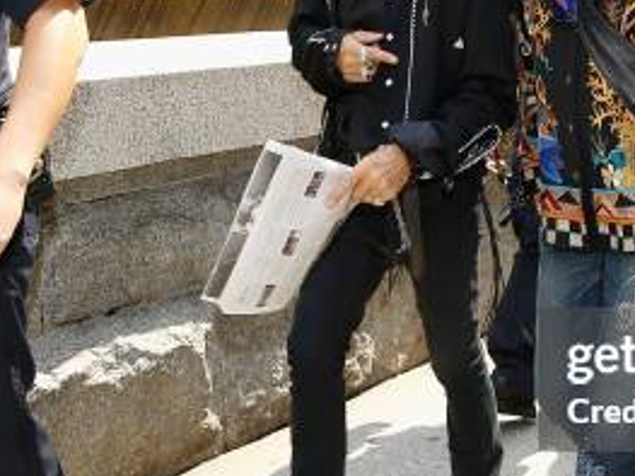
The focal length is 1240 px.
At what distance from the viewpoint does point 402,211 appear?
3199 mm

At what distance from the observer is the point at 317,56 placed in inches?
124

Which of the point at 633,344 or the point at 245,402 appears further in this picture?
the point at 245,402

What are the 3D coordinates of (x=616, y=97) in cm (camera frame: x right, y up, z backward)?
(69, 32, -280)

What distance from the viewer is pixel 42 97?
2.46 m

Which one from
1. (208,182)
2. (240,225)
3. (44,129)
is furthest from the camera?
(208,182)

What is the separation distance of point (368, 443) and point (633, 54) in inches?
83.6

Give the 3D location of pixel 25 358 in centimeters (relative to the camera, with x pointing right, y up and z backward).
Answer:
(-62, -26, -271)

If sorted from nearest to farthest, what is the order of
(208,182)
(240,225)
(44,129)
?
(44,129)
(240,225)
(208,182)

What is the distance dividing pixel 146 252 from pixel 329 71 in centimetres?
112

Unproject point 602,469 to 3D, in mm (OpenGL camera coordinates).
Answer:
(657, -535, -2824)

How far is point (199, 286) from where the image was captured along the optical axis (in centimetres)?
419

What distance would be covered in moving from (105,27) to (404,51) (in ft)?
8.23

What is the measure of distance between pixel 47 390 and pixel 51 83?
4.59 ft

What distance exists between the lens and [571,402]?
10.1 ft

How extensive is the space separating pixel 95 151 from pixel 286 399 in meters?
1.31

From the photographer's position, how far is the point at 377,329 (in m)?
4.92

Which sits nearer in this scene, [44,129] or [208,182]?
[44,129]

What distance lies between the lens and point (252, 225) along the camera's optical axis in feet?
9.69

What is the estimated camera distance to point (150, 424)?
399 cm

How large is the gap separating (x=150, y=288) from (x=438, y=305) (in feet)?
3.76

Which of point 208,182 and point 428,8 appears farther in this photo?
point 208,182

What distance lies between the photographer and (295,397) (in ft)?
10.7
